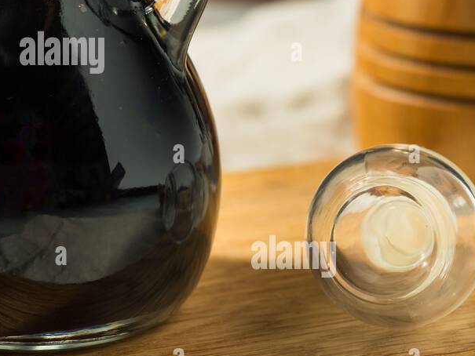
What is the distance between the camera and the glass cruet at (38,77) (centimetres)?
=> Somewhere near 49.1 centimetres.
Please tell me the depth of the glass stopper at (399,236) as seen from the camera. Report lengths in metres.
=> The camera is 0.525 metres from the glass stopper at (399,236).
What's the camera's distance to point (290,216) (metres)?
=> I'd estimate 0.602 metres.
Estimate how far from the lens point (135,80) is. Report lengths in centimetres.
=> Depth: 50.3 centimetres.
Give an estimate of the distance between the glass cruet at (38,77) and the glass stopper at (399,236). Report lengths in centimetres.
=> It's about 10.0 centimetres.
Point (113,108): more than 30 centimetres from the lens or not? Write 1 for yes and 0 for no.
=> 1
